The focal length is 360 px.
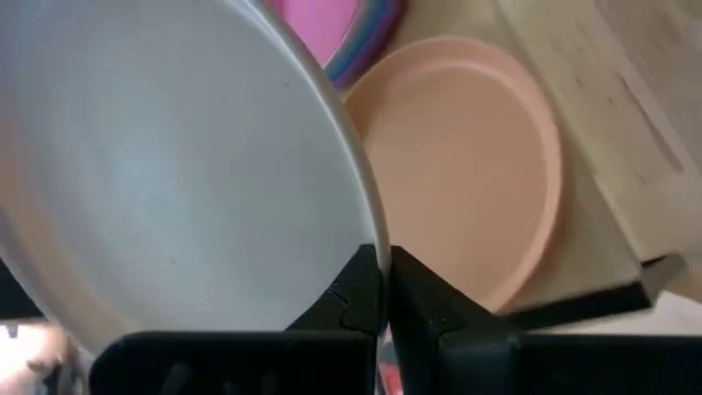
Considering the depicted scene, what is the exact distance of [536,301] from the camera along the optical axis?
177 millimetres

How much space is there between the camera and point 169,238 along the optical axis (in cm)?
15.3

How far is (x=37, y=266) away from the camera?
0.518 ft

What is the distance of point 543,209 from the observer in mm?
180

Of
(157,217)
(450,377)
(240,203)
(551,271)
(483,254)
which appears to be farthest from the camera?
(483,254)

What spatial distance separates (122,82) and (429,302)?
0.430ft

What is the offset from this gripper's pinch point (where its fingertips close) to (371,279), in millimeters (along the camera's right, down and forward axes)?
(-6, -1, -29)

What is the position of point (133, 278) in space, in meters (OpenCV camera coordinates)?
(-0.101, 0.035, 0.161)

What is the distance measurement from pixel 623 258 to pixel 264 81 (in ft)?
0.535

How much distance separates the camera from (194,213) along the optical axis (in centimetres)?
14.3

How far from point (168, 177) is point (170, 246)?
33mm

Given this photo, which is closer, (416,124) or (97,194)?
(97,194)

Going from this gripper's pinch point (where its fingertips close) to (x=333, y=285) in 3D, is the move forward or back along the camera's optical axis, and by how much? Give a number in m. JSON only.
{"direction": "back", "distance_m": 0.032}

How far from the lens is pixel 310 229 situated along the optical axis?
11.7 centimetres

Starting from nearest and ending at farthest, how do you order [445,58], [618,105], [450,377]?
[450,377] < [445,58] < [618,105]

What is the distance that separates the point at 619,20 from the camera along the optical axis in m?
0.291

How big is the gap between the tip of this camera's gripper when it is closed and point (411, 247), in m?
0.134

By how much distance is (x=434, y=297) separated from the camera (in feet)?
0.234

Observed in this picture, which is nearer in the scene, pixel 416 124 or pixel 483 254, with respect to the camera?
pixel 483 254

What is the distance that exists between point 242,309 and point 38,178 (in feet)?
0.351

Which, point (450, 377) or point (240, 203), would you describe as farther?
point (240, 203)

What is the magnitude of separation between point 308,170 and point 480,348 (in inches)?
2.90

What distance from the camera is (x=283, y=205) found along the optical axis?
0.120m

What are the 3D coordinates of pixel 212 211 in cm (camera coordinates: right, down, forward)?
(-5.5, 0.4, 13.9)

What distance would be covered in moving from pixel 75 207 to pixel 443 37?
22.9 centimetres

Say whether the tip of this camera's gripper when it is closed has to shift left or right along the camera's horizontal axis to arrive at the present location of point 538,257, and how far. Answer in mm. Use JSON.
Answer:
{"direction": "right", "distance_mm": 84}

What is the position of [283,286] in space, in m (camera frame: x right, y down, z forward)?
(-0.026, 0.032, 0.132)
